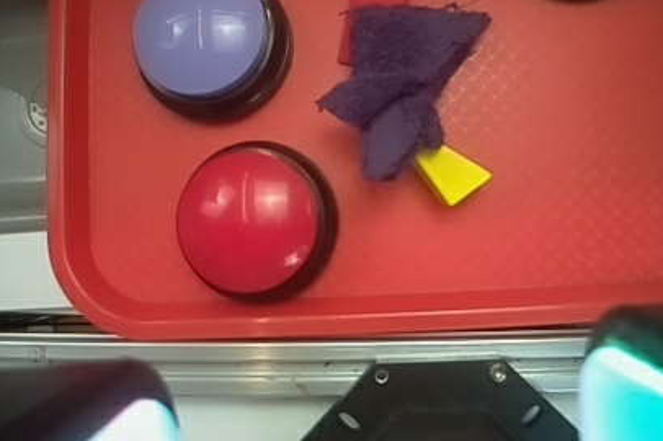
(1) Seen by the camera, which item is not farther right, the yellow wedge at <453, 177> or the red dome button at <249, 221>?
Solution: The red dome button
(2) Suppose the yellow wedge at <453, 177> is pushed on its right side, camera view. Does it slide toward the pale lavender purple button at <201, 33>?
Solution: Yes
(3) Which way do you tap the small dark purple fuzzy rag at <402, 87>, left or right in this view, to close the gap between it and the pale lavender purple button at <201, 33>?
Solution: Left
(4) Were the red dome button at <249, 221> swapped with the small dark purple fuzzy rag at <402, 87>, would the red dome button at <249, 221> move toward the left side of the frame?
Solution: No
